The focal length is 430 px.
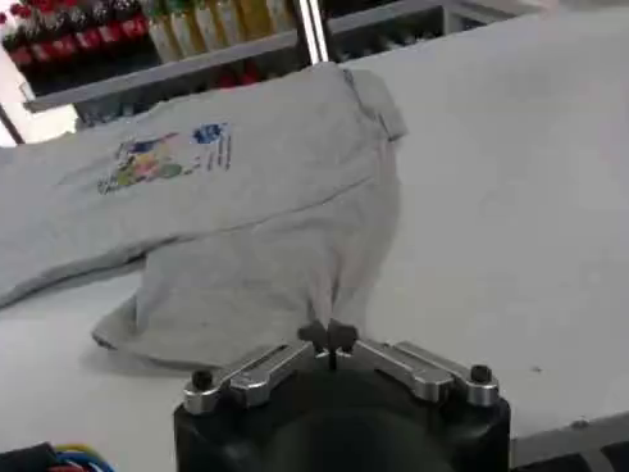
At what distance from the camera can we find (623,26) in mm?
521

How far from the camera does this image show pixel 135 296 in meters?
0.290

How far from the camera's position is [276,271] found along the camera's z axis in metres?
0.284

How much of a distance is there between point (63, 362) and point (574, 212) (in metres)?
0.341

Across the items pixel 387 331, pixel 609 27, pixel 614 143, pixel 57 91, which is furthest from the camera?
pixel 57 91

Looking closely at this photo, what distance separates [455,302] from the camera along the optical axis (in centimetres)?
24.0

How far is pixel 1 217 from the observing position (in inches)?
18.06

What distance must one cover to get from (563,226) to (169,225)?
29.6cm

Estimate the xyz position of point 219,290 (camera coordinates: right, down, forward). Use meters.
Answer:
(-0.063, 0.036, 0.281)

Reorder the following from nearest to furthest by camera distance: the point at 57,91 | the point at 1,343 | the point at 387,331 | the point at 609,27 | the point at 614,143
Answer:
the point at 387,331, the point at 1,343, the point at 614,143, the point at 609,27, the point at 57,91

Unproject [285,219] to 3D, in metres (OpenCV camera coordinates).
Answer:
(-0.023, -0.012, 0.330)

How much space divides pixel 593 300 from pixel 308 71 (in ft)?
1.716

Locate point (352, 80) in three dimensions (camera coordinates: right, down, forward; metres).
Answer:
(0.050, -0.204, 0.560)

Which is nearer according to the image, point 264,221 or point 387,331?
point 387,331

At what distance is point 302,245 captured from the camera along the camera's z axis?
0.300m

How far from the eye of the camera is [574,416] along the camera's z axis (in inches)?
6.99

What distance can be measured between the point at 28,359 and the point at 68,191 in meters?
0.254

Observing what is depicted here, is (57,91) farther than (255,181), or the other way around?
(57,91)

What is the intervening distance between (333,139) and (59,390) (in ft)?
1.027

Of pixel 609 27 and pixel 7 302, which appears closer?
pixel 7 302

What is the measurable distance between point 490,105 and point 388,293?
264 millimetres

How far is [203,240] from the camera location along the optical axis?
1.081ft

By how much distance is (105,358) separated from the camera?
25.9 centimetres
